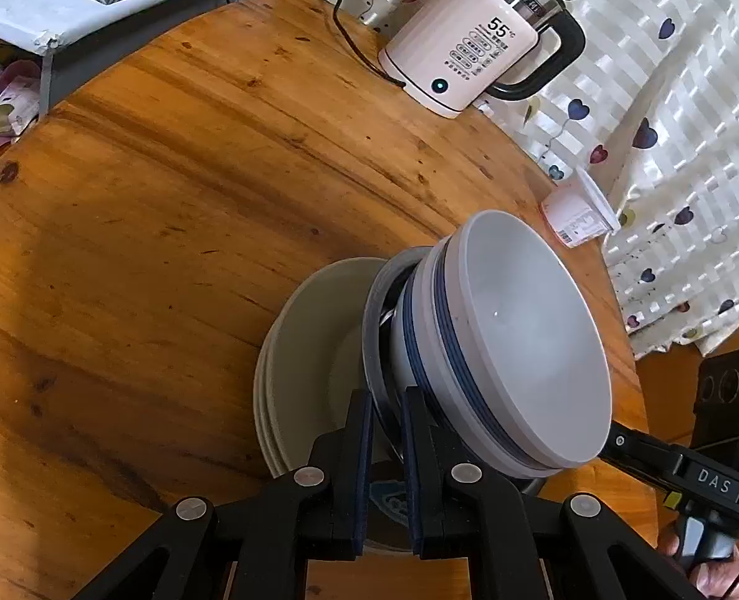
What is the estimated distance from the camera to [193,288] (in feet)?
0.560

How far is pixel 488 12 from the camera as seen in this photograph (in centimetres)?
33.4

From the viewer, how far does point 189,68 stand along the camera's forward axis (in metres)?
0.231

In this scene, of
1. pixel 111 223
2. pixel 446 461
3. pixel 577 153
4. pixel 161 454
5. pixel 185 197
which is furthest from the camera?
pixel 577 153

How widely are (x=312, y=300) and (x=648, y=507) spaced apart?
0.541m

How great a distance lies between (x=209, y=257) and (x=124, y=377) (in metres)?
0.076

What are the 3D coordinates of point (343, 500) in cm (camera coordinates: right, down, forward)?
(-0.6, 4.3, 7.4)

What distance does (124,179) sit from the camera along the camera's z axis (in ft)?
0.553

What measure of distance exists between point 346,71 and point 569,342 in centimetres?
36.1

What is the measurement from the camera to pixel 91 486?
0.346 ft

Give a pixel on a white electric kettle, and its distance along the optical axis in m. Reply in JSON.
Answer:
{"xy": [467, 52], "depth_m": 0.380}

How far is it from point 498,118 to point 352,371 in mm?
620

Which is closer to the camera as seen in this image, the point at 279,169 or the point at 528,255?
the point at 528,255

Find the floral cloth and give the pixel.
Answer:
(730, 91)

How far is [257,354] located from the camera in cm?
17.7

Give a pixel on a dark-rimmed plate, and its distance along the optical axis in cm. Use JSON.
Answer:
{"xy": [374, 315], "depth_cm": 13.5}

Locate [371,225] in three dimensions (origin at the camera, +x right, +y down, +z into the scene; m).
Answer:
(0.001, -0.052, 0.268)

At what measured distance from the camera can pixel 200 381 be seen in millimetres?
154

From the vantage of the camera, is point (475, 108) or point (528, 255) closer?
point (528, 255)

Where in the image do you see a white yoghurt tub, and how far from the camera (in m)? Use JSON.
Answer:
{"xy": [579, 212], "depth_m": 0.476}

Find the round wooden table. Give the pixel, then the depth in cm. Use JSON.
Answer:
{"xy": [168, 164], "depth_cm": 18.9}

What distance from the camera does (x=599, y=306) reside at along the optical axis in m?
0.519
